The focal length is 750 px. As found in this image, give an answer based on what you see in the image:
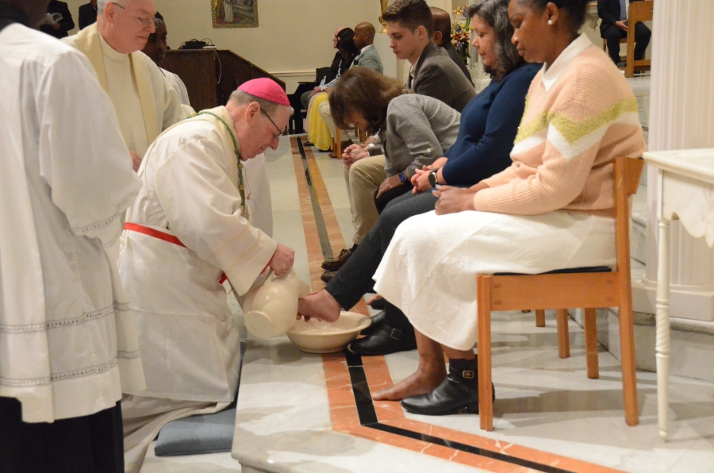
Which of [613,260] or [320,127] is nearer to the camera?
[613,260]

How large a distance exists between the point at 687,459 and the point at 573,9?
4.54 ft

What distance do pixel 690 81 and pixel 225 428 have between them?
6.64 ft

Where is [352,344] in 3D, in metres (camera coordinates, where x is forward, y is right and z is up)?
(3.19, -0.02, -0.46)

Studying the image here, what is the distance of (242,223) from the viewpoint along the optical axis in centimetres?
282

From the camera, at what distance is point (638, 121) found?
2.34 m

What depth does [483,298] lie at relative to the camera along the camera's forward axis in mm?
2311

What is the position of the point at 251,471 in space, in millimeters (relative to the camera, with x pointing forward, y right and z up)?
(2428, -339, -756)

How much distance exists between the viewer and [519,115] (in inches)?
106

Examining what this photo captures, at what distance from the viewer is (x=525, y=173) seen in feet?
7.94

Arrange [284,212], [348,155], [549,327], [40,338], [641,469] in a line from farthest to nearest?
[284,212] > [348,155] > [549,327] > [641,469] > [40,338]

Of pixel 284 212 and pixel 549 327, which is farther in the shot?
pixel 284 212

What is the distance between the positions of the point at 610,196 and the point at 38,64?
1.65 meters

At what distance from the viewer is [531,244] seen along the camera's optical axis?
2.32 metres

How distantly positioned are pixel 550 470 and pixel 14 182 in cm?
161

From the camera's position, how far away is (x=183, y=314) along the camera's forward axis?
2891mm

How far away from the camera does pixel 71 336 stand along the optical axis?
178 cm

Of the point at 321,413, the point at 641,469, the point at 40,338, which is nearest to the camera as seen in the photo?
the point at 40,338

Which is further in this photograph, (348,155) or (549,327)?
(348,155)

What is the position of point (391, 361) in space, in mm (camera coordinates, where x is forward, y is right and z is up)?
(3076, 141, -510)

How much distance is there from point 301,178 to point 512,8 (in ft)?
18.2

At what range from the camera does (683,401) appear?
8.35 feet

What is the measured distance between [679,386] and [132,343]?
187 centimetres
